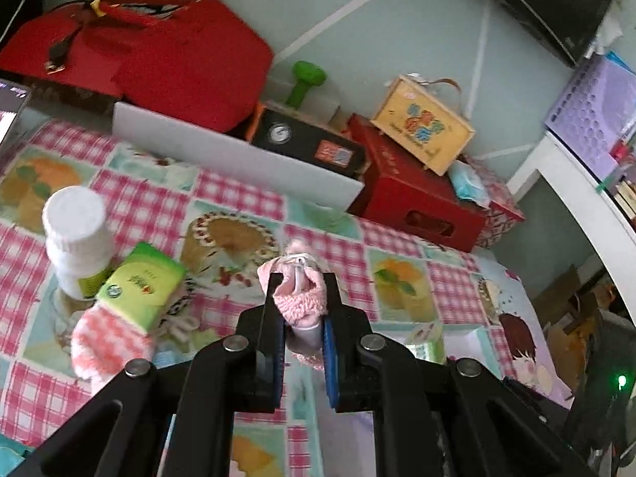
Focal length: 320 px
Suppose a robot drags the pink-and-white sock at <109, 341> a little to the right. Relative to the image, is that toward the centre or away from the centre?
toward the centre
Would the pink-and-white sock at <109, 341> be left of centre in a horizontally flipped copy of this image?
no
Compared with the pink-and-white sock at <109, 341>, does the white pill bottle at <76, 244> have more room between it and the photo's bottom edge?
yes
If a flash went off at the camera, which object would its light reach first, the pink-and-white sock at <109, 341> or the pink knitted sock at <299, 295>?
the pink knitted sock
